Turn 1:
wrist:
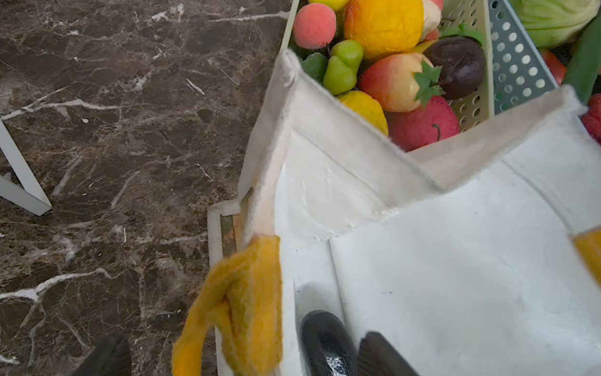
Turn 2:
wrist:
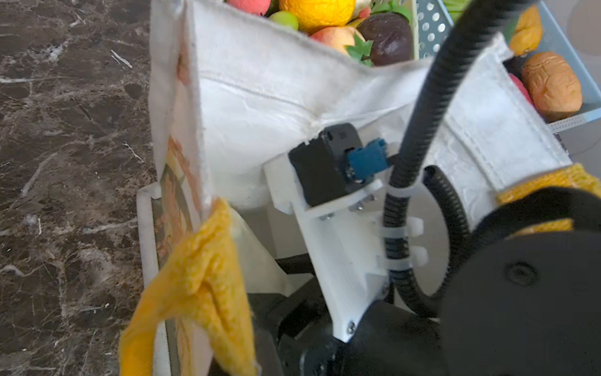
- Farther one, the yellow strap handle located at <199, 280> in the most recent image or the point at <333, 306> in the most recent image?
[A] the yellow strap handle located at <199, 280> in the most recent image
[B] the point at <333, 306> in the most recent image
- [B]
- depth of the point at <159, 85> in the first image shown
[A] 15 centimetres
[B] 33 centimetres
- [B]
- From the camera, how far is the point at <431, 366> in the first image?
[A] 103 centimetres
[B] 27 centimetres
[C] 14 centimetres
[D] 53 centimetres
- [B]
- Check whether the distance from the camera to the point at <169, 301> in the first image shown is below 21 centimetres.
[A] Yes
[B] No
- [B]
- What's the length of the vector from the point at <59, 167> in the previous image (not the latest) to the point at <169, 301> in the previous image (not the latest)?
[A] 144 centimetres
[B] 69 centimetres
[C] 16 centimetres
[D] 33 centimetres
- [C]
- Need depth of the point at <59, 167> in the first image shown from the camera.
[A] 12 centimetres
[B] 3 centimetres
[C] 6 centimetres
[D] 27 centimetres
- [D]
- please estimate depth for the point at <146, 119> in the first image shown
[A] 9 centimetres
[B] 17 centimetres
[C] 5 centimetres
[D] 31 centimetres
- [D]
